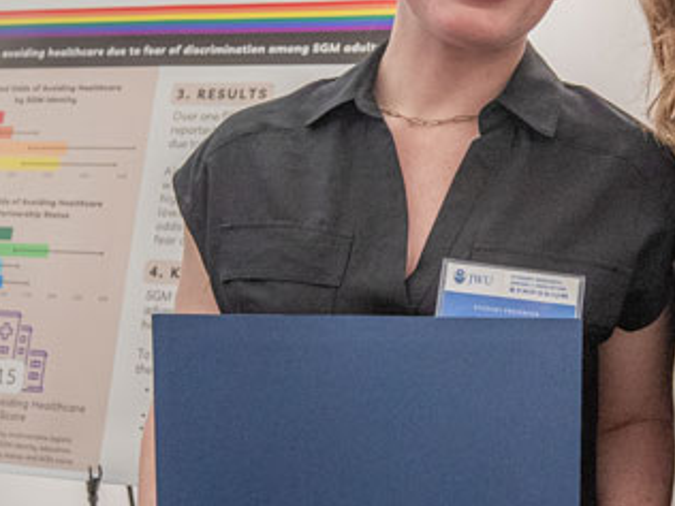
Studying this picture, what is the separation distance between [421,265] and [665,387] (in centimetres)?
32

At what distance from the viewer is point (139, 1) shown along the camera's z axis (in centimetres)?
197

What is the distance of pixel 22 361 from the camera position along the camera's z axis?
6.17 feet

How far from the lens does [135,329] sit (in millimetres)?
1843

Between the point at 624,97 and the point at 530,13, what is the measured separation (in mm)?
1002

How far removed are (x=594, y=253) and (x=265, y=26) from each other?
3.13ft

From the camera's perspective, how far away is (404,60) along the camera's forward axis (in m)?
1.25

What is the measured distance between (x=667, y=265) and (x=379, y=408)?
41cm

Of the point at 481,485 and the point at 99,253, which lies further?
the point at 99,253

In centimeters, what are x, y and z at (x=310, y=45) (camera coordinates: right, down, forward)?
(-4, -34, 185)

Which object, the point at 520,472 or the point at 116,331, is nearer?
the point at 520,472

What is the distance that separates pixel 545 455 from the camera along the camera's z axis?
87 centimetres

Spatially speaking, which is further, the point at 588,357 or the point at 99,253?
the point at 99,253

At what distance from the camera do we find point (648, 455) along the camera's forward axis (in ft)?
3.79

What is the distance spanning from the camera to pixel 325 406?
2.97 feet

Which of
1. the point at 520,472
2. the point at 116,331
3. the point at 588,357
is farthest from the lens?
the point at 116,331

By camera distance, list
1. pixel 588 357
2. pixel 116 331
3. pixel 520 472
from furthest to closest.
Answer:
pixel 116 331
pixel 588 357
pixel 520 472

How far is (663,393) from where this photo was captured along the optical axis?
1.19 m

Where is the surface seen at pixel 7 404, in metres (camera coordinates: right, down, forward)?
(-0.55, 0.26, 1.88)

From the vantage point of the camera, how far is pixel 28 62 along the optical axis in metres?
2.02

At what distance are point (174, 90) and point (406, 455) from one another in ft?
3.80

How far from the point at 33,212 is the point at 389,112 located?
90 centimetres

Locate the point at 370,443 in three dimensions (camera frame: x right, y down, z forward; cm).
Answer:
(3, 16, 90)
